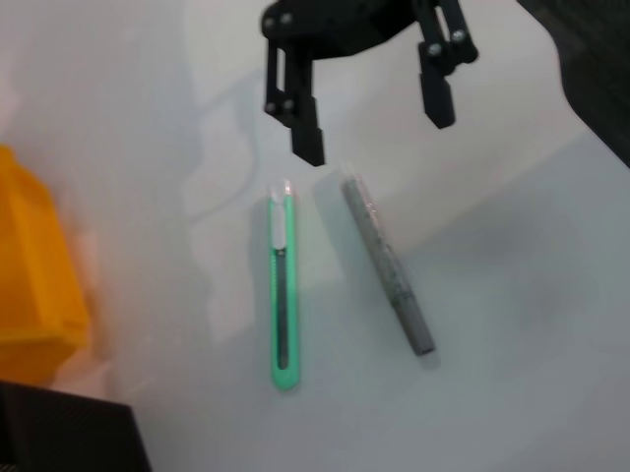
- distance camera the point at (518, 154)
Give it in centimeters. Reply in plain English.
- That's 35.2 cm.
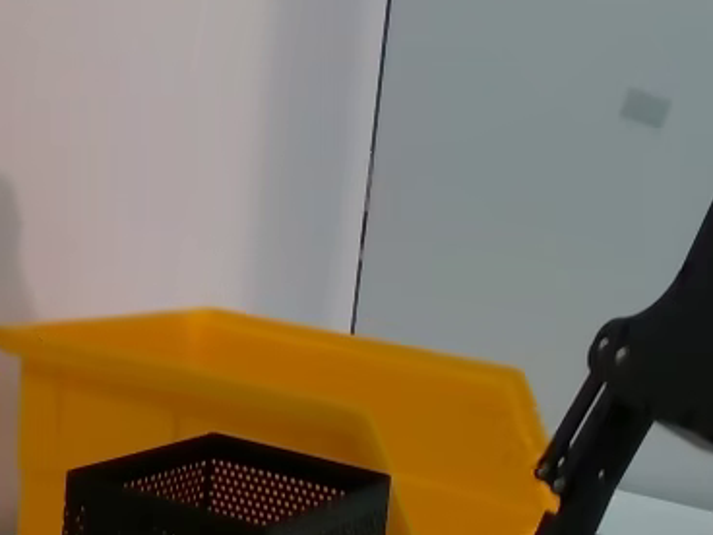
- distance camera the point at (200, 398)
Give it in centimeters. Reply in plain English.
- That's 44.4 cm.
